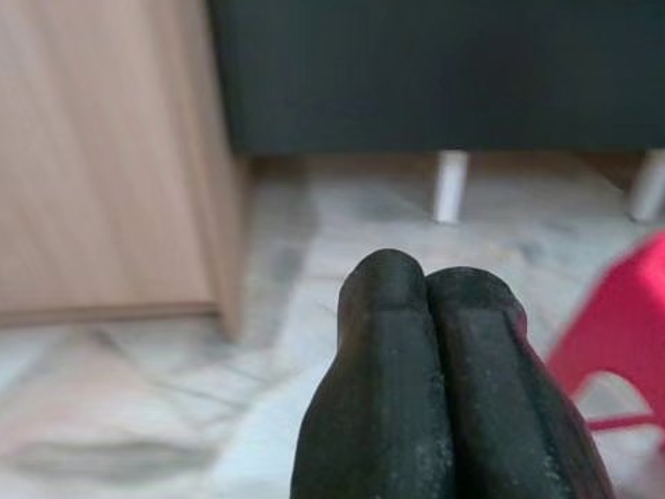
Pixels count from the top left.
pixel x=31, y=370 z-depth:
82.6 cm
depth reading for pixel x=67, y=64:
54.6 cm
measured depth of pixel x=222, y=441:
73.8 cm
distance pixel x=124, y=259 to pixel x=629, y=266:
57.9 cm
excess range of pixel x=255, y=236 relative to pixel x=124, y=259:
28.6 cm
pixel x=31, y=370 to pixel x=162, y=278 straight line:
25.2 cm
